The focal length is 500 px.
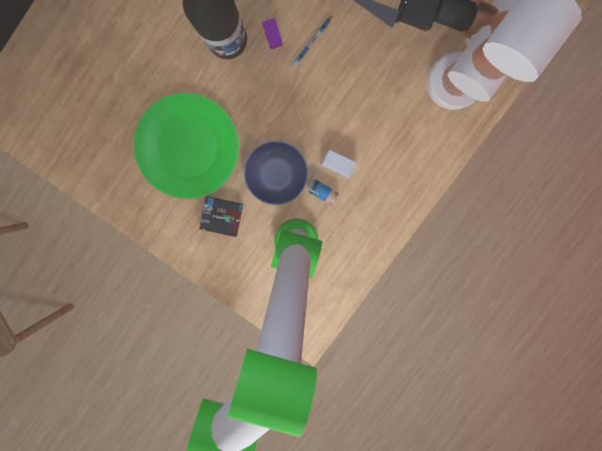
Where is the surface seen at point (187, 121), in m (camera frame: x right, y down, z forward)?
(-0.251, -0.230, 1.110)

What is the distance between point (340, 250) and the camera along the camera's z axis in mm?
1148

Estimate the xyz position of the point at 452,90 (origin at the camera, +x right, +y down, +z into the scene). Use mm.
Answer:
(317, -281, 1046)

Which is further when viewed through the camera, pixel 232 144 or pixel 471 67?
pixel 232 144

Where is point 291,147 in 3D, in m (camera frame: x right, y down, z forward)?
(-0.022, -0.170, 1.099)

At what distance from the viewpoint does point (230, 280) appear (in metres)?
1.155

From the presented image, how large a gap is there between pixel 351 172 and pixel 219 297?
16.34 inches

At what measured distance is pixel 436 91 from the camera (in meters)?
1.076

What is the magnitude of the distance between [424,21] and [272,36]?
316 mm

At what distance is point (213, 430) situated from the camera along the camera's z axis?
617mm

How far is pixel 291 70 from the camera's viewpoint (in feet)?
3.621

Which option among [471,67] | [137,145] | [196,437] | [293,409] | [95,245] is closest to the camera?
[293,409]

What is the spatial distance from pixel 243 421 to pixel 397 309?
1.641m

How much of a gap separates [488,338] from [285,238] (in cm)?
152.7

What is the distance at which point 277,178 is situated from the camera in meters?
1.125

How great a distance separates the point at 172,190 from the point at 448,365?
1.528 metres

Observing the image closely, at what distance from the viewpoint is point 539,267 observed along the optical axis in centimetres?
209.3

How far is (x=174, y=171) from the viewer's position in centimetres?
112.2

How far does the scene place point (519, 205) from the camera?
206.4cm

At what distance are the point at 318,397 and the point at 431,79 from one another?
59.80 inches

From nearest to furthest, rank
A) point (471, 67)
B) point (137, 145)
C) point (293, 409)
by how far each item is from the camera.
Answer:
point (293, 409) < point (471, 67) < point (137, 145)

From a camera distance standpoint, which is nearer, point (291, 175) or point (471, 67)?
point (471, 67)
